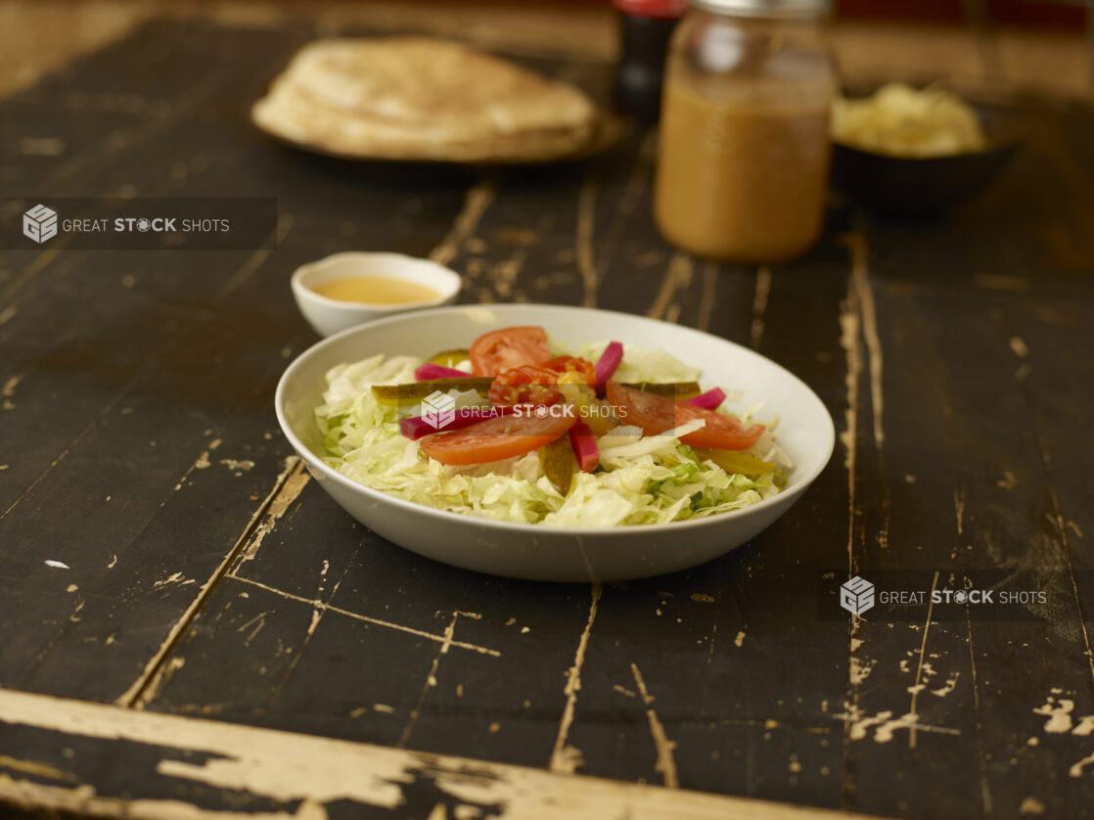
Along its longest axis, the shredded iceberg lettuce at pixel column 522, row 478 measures 7.5 inches.
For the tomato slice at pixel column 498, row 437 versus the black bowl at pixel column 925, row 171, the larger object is the black bowl.
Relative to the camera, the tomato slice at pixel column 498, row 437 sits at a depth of 25.2 inches.
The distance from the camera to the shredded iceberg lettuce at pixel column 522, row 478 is 25.2 inches.
